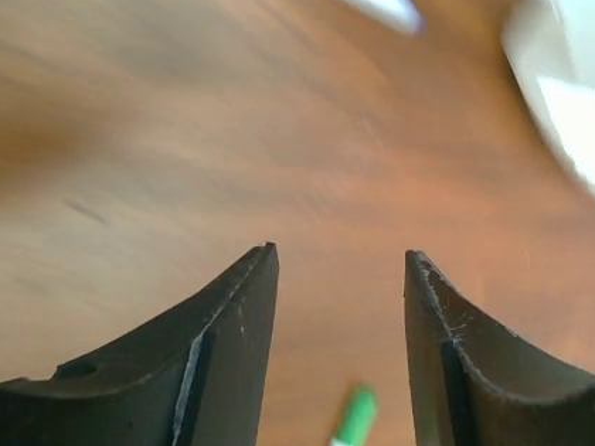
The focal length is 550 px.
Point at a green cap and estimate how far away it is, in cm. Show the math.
Pixel: (361, 408)
Endpoints: (348, 444), (369, 389)
Apparent span = sqrt((369 - 348)^2 + (444 - 389)^2) = 59 px
True span ≈ 2.9 cm
Depth = focal length * true span / apparent span = 550 * 2.9 / 59 = 27.0 cm
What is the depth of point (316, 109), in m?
0.222
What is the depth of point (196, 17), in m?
0.183
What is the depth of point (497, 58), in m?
0.278
